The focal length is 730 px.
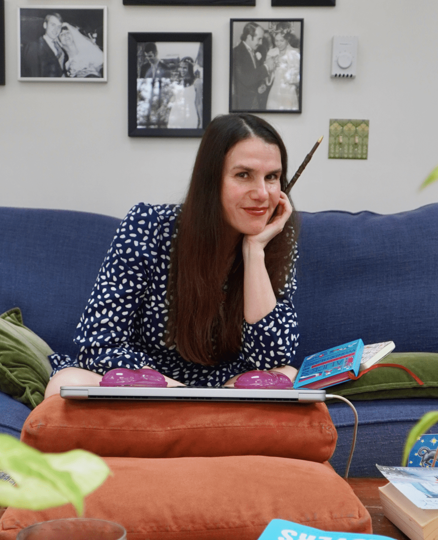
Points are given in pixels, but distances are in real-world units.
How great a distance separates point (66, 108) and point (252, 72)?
0.65 m

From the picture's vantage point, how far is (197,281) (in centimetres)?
175

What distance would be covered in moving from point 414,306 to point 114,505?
1.52 meters

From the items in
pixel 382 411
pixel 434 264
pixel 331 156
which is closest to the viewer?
pixel 382 411

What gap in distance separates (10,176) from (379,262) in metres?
1.33

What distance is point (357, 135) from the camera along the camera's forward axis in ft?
8.41

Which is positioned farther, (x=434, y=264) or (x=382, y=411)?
(x=434, y=264)

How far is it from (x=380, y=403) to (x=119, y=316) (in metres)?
0.65

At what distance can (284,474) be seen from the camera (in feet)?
2.60

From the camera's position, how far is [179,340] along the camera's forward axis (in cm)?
175

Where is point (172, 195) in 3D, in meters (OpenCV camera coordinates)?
(-0.16, -0.26, 2.60)

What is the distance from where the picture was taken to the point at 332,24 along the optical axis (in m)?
2.57

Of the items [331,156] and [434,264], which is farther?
[331,156]

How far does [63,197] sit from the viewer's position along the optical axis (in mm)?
2615

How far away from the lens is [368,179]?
2.57 meters

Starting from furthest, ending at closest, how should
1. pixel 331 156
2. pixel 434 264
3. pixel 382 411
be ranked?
pixel 331 156 → pixel 434 264 → pixel 382 411

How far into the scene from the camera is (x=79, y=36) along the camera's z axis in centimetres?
260

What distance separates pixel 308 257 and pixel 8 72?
1265 millimetres

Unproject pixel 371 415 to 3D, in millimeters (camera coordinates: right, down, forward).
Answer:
(351, 334, 1654)

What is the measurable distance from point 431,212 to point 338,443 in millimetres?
877

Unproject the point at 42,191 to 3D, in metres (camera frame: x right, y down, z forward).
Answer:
(-0.62, -0.27, 2.62)

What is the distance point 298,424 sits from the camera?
0.94m

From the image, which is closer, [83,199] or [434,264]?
[434,264]
